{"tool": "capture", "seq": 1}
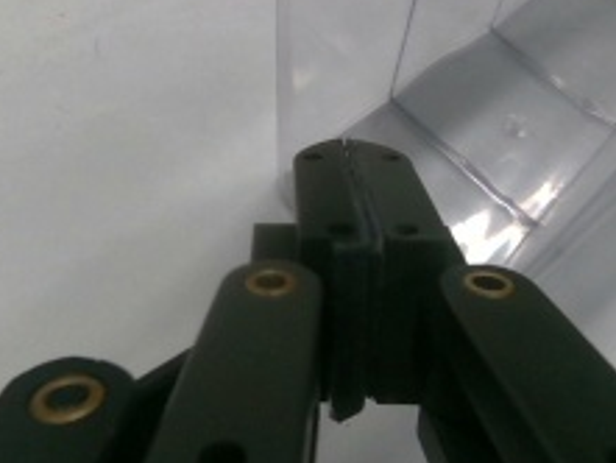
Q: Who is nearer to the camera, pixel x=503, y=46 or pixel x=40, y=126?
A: Pixel x=40, y=126.
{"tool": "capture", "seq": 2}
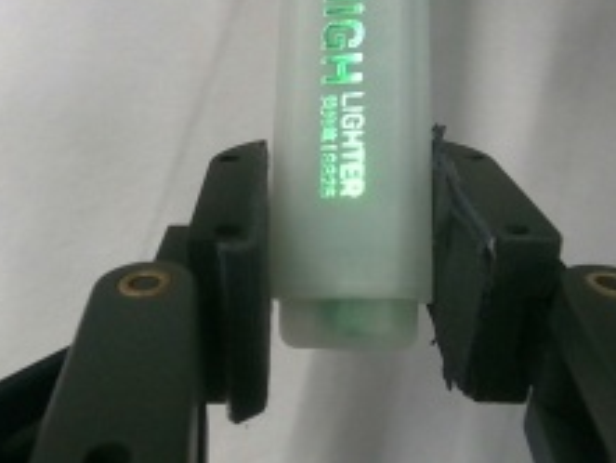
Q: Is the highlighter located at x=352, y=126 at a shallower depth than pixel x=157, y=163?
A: Yes.
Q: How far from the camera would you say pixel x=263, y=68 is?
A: Approx. 161 millimetres.
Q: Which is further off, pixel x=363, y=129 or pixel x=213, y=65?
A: Pixel x=213, y=65.
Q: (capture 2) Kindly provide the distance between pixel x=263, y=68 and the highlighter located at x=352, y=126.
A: Approx. 84 millimetres.
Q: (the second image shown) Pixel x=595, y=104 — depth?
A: Approx. 144 millimetres.
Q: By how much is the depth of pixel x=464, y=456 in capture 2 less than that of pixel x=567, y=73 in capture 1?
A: 51 millimetres.
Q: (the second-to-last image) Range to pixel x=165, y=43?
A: Approx. 171 millimetres.
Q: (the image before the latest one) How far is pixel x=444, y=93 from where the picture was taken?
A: Approx. 173 millimetres.
